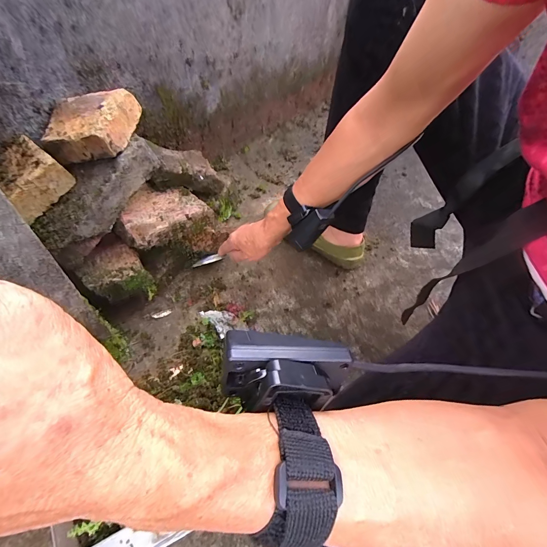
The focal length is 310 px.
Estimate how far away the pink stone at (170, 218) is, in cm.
54.4
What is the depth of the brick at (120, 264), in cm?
51.7
